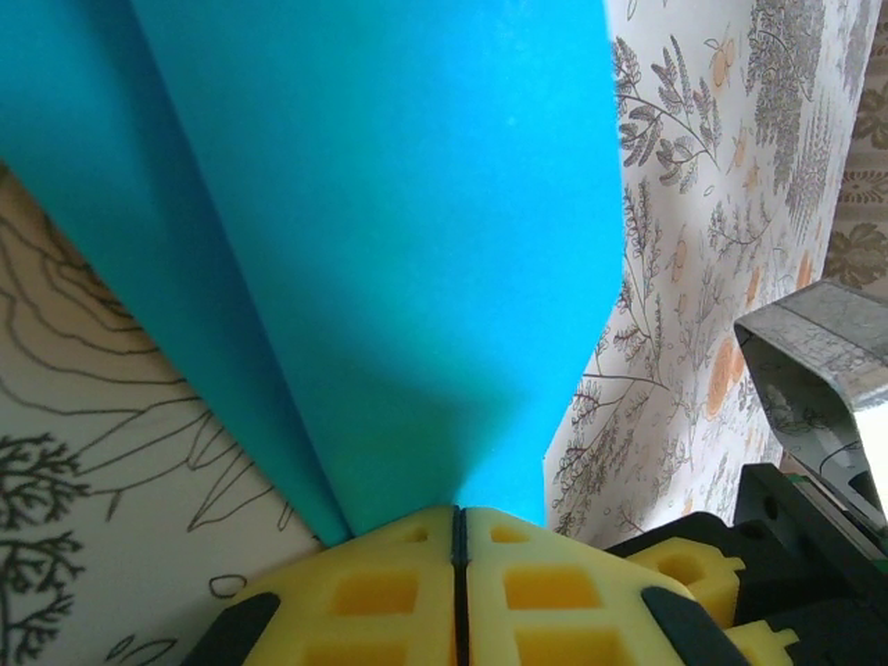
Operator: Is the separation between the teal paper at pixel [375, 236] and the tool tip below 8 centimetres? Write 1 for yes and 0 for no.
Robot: 1
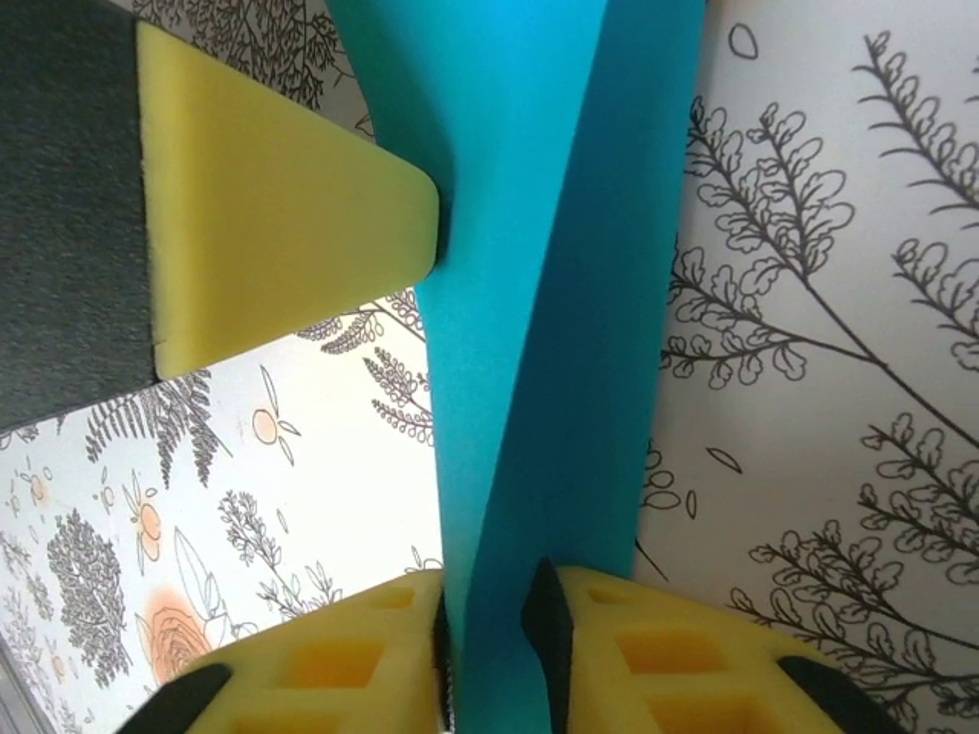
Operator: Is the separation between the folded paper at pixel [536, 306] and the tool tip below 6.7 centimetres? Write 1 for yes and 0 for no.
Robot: 1
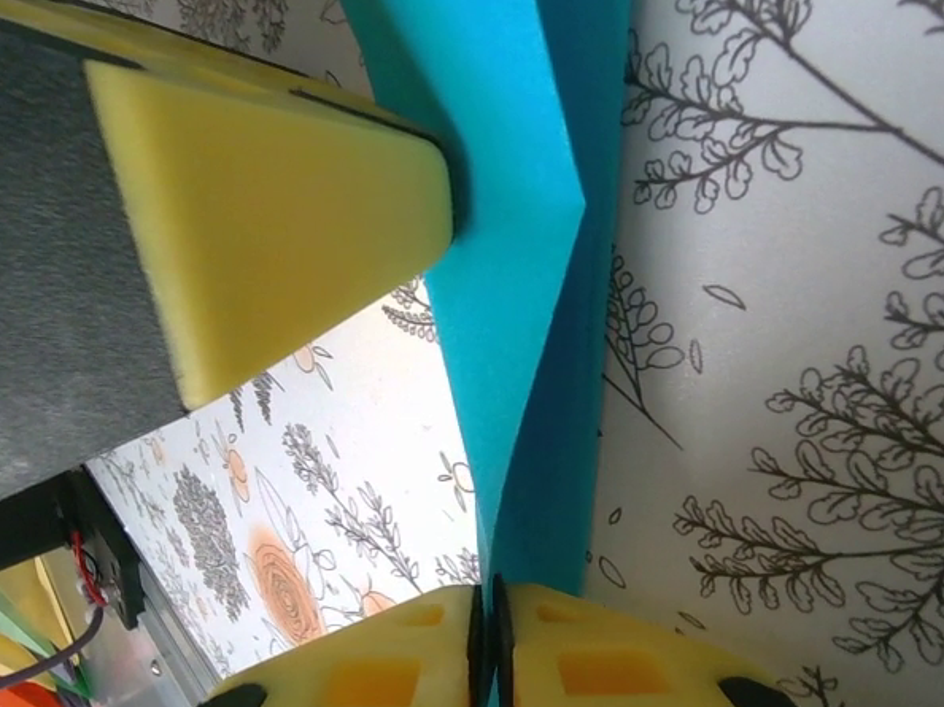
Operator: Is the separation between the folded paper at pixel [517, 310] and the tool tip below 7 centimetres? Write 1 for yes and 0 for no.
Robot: 1
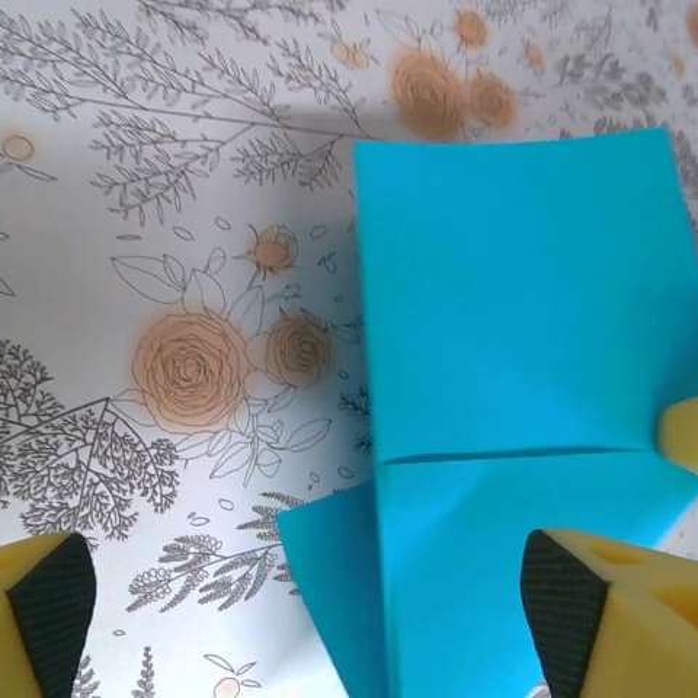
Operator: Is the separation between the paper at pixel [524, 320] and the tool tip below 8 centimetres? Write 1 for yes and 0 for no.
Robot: 0
